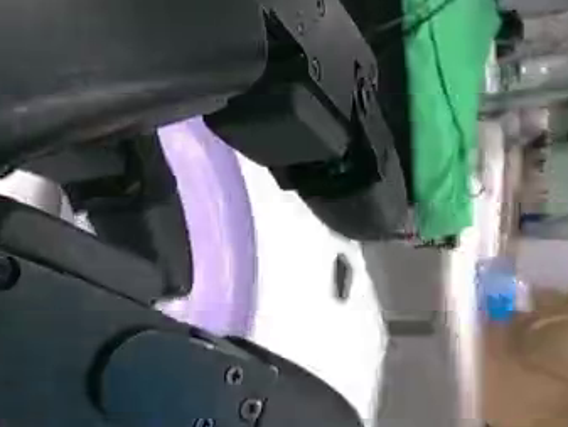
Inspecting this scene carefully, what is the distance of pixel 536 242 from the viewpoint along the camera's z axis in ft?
19.252

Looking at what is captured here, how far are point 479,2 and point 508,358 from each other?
2.216ft

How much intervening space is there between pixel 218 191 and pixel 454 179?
55.2 cm

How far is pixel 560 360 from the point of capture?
1.275m

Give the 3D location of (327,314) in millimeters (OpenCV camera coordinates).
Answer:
(45, 105, 682)

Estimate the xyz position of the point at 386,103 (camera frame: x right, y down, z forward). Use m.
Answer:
(0.131, -0.139, 0.860)

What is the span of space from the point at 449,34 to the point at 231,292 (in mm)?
603

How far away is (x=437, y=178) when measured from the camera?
904 millimetres

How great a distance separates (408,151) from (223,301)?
1.677ft

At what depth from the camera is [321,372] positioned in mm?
656

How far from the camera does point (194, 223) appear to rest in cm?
43.1

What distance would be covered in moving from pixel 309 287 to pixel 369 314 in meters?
0.209

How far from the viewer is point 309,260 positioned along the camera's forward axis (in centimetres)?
64.3

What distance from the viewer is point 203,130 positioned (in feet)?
1.366

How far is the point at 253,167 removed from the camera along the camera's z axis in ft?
1.782

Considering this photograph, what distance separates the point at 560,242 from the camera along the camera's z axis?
5.801 meters

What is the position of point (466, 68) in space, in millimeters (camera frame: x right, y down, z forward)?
(275, -219, 1022)
